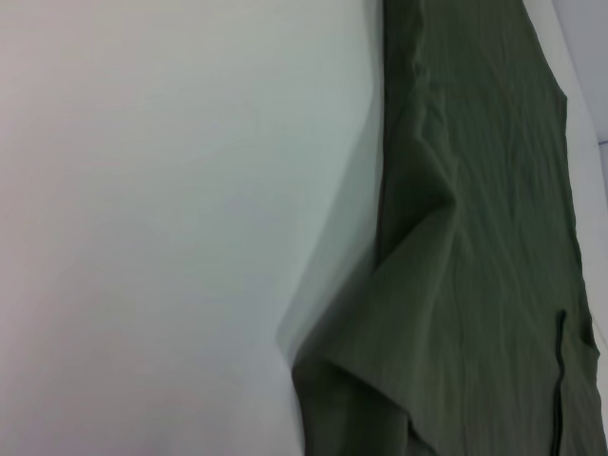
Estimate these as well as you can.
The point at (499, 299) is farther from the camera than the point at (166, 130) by 9.2 in.
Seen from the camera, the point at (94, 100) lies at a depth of 5.8 in.
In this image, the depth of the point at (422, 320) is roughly 9.3 in.
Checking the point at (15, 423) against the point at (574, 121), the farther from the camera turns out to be the point at (574, 121).
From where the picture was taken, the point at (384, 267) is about 9.8 in away.
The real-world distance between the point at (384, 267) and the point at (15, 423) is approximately 6.5 in.
